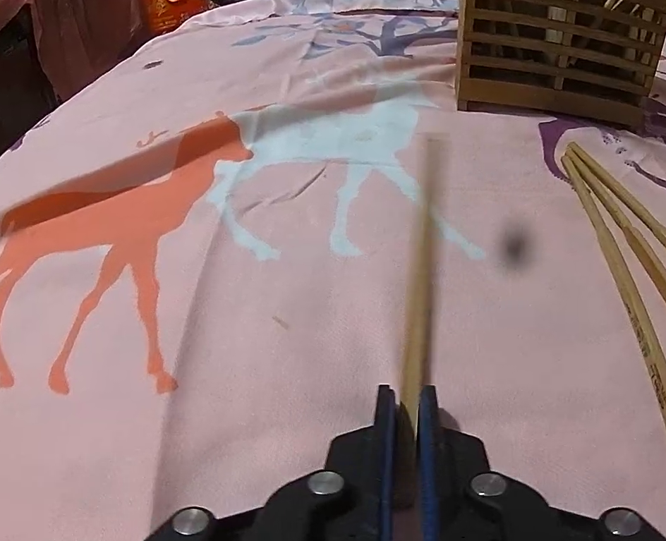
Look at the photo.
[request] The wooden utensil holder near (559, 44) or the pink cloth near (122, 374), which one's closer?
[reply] The pink cloth is nearer the lens.
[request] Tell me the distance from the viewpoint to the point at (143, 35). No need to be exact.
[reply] About 173 cm from the camera.
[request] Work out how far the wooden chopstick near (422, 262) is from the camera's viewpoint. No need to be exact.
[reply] It's about 17 cm away.
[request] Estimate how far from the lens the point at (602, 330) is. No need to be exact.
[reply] Around 14 cm.
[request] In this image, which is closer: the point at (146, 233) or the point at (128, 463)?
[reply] I'd say the point at (128, 463).
